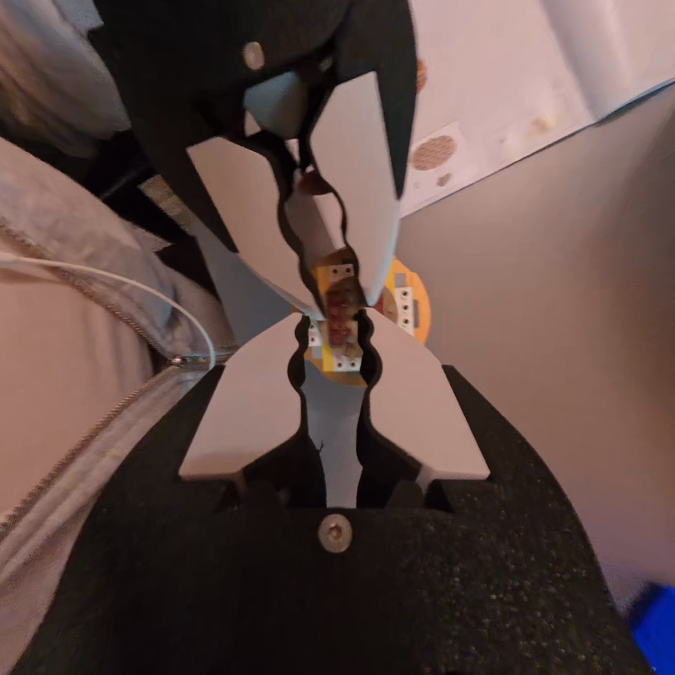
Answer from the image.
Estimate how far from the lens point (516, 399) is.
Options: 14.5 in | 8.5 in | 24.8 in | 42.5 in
8.5 in

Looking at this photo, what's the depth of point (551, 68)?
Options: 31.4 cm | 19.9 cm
19.9 cm

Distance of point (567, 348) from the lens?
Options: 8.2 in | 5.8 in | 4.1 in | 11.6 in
8.2 in

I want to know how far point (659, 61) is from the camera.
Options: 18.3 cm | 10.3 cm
18.3 cm

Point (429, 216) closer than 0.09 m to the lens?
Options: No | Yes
No

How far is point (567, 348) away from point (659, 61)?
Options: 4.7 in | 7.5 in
7.5 in

